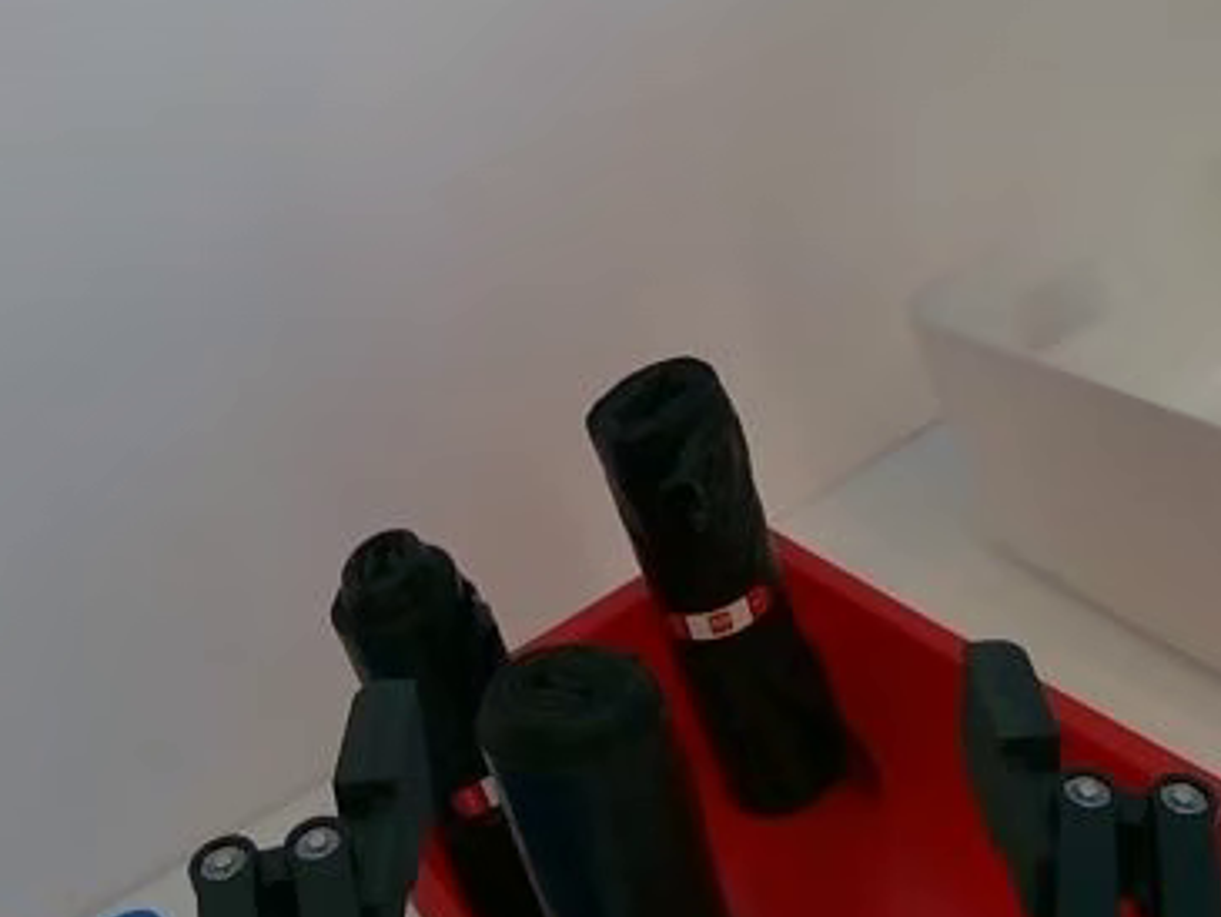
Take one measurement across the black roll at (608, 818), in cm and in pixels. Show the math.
Physical size ≈ 3.8 cm
Opposite edges: (520, 845), (690, 793)
Size in pixels = √((690 − 520)² + (845 − 793)²) = 178 px
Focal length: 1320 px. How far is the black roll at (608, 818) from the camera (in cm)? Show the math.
Distance from the camera = focal length × physical size ÷ size in pixels = 1320 × 3.8 ÷ 178 = 28.2 cm
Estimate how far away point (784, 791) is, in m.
0.443
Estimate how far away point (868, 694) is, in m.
0.447
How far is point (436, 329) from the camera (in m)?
0.532
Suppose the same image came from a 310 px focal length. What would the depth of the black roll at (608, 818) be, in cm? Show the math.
Distance from the camera = focal length × physical size ÷ size in pixels = 310 × 3.8 ÷ 178 = 6.6 cm
